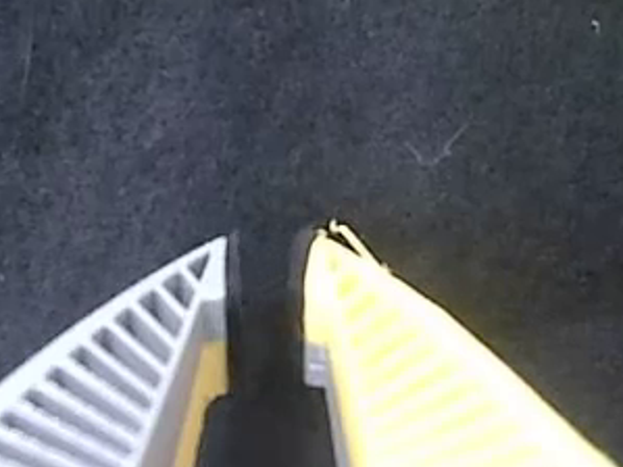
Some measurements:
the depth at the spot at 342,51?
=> about 13.8 cm
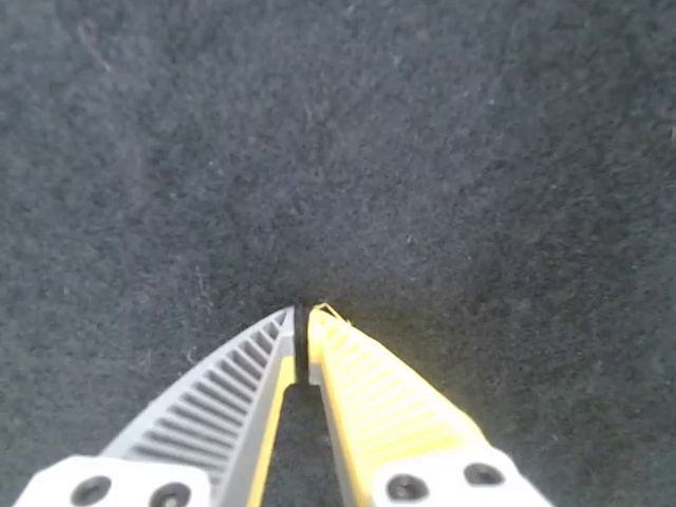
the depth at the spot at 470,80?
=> about 9.1 cm
